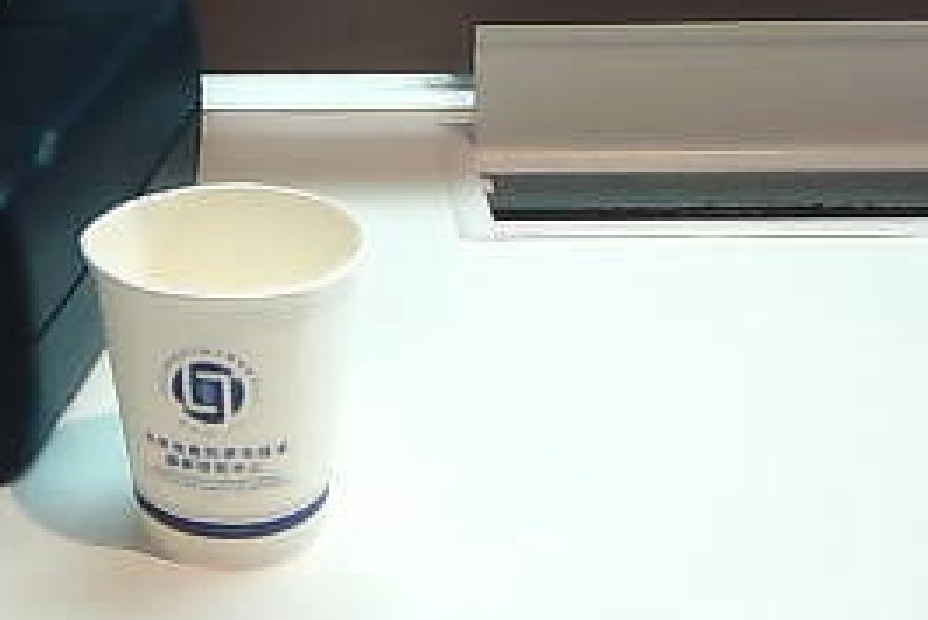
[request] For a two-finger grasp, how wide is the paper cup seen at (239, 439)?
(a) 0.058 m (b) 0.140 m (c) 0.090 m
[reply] a
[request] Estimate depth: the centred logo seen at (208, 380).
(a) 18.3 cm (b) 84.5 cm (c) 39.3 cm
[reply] c
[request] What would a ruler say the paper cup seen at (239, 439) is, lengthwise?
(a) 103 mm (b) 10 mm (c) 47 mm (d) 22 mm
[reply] a
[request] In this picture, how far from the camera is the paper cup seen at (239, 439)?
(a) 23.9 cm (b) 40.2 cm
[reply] b
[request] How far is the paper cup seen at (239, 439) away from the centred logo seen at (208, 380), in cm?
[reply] 2.0 cm
